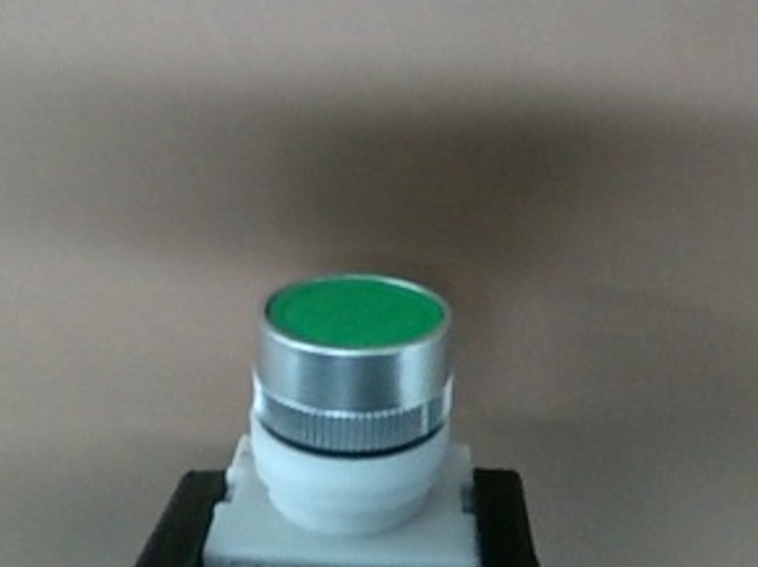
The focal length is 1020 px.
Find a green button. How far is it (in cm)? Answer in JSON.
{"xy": [341, 312], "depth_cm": 14.1}
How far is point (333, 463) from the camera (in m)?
0.13
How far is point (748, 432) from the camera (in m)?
0.20
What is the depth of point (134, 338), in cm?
19.1
